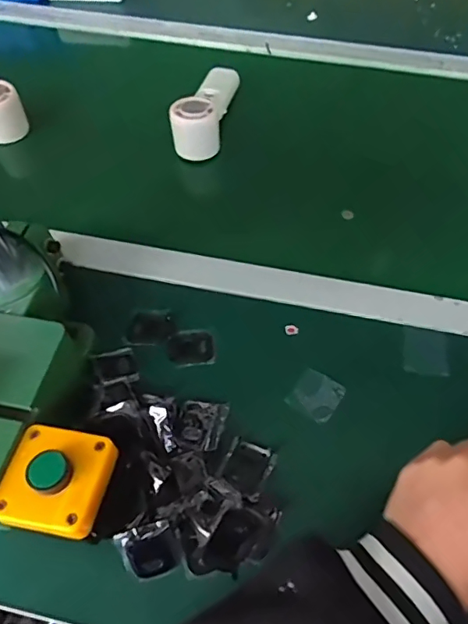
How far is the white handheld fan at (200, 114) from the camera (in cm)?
63.4
